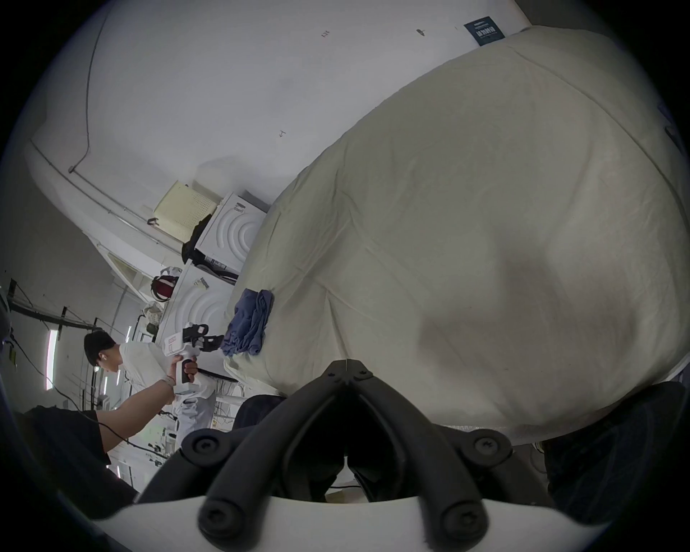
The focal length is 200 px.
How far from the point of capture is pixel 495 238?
16.2cm

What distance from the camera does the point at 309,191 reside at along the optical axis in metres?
0.72

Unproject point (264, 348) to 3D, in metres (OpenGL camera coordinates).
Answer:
(-0.181, -0.161, -0.416)

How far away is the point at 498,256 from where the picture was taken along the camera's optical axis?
0.507ft

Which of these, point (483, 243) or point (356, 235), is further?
point (356, 235)

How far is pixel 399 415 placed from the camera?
60mm

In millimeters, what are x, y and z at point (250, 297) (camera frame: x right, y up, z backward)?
(-246, -54, -493)

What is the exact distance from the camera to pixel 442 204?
0.23m

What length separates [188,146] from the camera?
1.06 m

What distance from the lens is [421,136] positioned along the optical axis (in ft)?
1.07

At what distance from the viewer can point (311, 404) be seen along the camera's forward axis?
0.07m

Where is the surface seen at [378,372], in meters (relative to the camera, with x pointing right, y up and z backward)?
(0.035, -0.100, -0.195)

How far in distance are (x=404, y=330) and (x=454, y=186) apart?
0.19 metres

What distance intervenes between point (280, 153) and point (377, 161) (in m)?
1.06

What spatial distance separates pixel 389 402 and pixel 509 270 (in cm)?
15.7

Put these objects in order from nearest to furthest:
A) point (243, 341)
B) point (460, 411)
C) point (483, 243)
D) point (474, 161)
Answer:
point (460, 411), point (483, 243), point (474, 161), point (243, 341)

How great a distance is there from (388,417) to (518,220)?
8.12 inches

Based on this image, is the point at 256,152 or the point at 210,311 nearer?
the point at 210,311

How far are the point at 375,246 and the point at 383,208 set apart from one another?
0.07m

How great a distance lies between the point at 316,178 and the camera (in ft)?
2.45

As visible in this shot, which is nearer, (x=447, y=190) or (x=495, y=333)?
(x=495, y=333)

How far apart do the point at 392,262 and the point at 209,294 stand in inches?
46.84

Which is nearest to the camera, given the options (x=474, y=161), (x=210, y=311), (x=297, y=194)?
(x=474, y=161)
